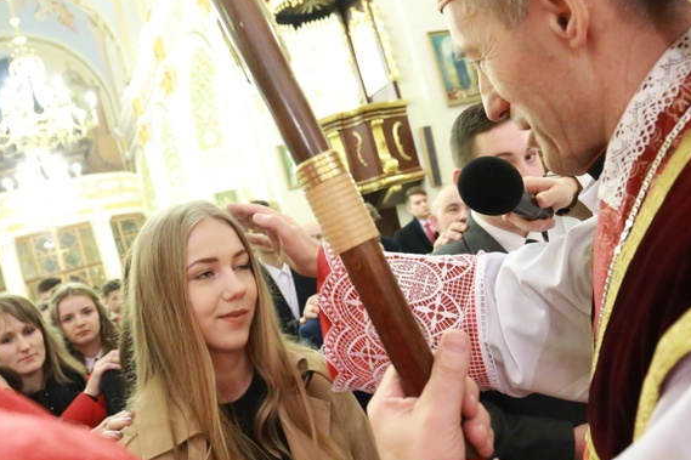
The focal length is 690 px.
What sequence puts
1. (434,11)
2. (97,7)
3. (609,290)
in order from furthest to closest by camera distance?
1. (97,7)
2. (434,11)
3. (609,290)

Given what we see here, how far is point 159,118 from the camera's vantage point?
1400cm

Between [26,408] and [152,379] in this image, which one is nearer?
[26,408]

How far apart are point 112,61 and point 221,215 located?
59.2 feet

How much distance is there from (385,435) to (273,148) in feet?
25.6

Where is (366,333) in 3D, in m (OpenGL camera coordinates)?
(0.04, -0.22, -1.50)

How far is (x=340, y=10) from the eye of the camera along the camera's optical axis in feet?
25.1

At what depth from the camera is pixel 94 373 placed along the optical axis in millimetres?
2949

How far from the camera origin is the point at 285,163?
8.68 metres

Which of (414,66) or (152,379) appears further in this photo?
(414,66)

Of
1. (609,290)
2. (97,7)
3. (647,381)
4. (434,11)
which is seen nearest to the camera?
(647,381)

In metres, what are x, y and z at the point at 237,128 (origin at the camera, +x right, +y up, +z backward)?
(-1.48, 1.39, -9.35)

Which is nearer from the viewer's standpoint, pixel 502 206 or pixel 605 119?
pixel 605 119

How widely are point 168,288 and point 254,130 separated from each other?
22.8 feet

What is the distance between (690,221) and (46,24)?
20908 mm

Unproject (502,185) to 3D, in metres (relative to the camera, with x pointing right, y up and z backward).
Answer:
(0.33, 0.09, -1.46)

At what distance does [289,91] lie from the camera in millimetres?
904

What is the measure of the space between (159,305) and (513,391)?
1.07m

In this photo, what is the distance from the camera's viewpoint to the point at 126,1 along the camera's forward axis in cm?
1495

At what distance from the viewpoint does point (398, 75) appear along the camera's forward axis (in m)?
7.40

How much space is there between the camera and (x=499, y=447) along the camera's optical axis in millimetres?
1881

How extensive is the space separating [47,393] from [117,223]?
1763 centimetres

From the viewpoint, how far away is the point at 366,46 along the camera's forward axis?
7.49 m
